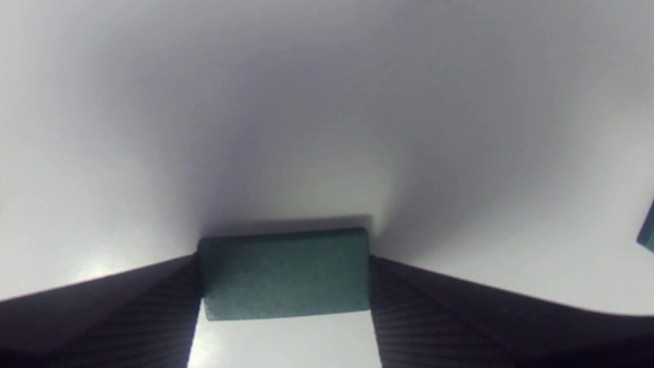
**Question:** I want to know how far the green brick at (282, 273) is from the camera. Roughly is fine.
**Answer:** 5 inches

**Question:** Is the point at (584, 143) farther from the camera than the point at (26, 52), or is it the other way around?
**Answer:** the point at (584, 143)

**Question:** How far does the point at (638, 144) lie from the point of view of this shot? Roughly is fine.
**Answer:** 5 inches

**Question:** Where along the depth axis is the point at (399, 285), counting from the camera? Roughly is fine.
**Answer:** 4 inches

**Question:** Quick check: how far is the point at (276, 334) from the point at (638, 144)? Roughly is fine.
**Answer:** 5 inches

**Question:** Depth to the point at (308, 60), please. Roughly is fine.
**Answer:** 4 inches

